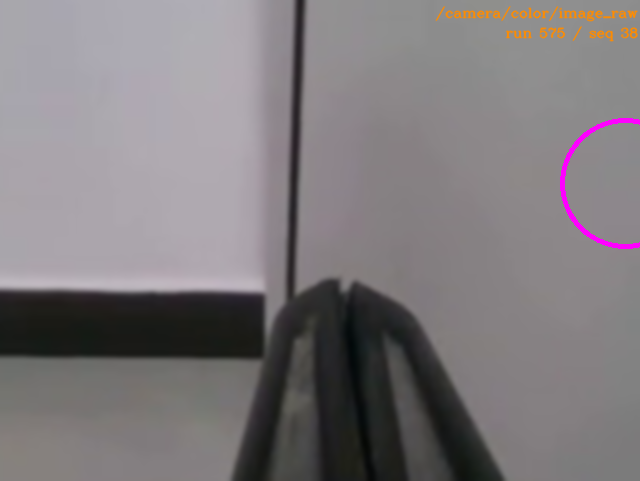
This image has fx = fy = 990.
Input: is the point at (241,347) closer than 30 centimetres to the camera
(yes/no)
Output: No.
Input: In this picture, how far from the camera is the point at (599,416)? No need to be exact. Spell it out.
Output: Forty-three centimetres.
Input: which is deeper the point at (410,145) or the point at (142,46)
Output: The point at (142,46).
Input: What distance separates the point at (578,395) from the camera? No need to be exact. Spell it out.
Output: Forty-two centimetres.
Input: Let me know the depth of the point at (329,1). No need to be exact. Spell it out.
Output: Thirty centimetres.
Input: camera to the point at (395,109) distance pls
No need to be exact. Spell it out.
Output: Thirty-two centimetres.
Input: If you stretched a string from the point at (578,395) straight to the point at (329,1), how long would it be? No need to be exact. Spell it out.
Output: Twenty-one centimetres.
